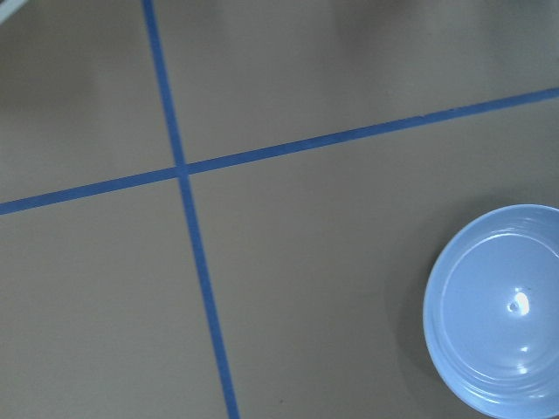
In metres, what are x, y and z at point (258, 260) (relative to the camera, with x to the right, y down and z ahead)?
(-0.020, 0.045, 0.376)

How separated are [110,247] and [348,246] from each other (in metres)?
0.22

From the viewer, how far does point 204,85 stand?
375mm

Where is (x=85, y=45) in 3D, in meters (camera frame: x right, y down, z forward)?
(-0.176, -0.150, 0.366)

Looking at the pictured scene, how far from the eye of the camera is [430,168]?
1.289 feet

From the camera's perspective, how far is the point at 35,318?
358 millimetres

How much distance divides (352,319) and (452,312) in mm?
97

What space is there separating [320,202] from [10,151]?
0.924 feet

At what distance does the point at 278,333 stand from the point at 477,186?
9.42 inches

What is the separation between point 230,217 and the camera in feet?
1.23

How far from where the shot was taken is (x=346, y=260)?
384 millimetres

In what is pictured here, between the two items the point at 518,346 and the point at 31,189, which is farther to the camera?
the point at 518,346

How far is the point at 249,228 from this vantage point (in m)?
0.38

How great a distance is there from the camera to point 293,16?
1.260 feet

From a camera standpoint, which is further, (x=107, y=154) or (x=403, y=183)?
(x=403, y=183)

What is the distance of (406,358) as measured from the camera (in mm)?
388

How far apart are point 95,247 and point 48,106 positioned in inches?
5.25

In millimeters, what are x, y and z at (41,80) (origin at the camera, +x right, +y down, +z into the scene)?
(-213, -118, 362)

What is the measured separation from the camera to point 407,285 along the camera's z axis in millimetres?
389
